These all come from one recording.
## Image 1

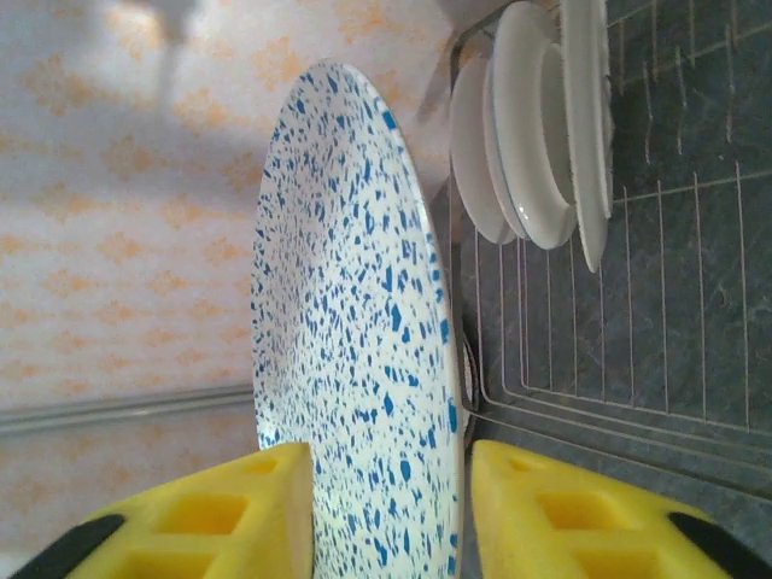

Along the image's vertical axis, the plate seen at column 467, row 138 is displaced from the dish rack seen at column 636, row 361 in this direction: up.
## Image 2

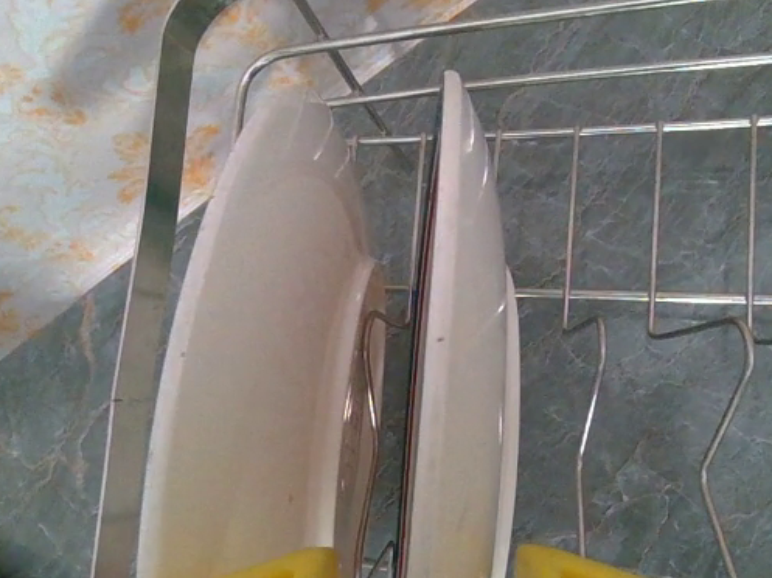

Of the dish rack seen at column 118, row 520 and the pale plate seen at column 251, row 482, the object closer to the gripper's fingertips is the pale plate.
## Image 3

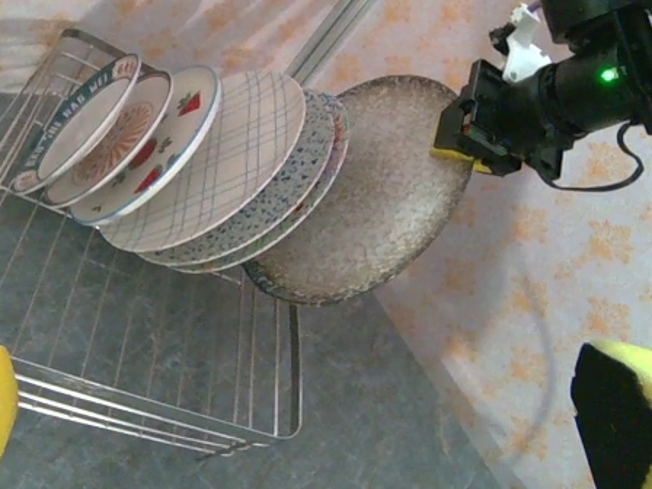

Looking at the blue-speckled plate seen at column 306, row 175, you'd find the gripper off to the left in this shot.
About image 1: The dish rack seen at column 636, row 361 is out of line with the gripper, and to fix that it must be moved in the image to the left.
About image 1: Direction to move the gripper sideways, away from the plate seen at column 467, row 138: left.
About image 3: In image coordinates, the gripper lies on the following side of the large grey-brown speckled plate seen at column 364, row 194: left.
